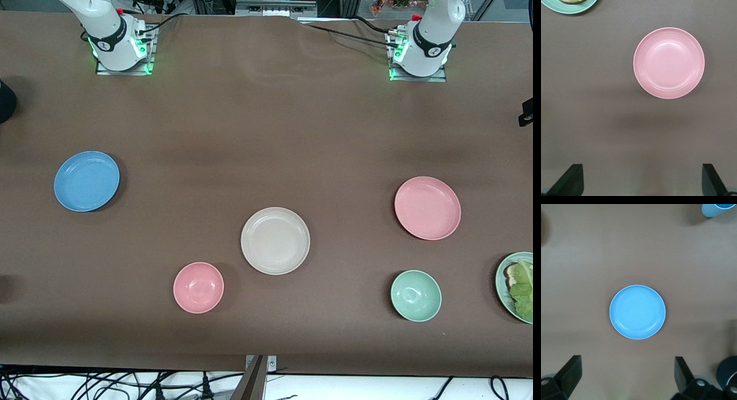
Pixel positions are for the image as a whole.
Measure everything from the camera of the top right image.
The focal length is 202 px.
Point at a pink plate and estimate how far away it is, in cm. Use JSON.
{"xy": [669, 63], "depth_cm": 57.9}
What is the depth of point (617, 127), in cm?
62.8
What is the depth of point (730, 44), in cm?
56.8
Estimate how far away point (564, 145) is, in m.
0.64
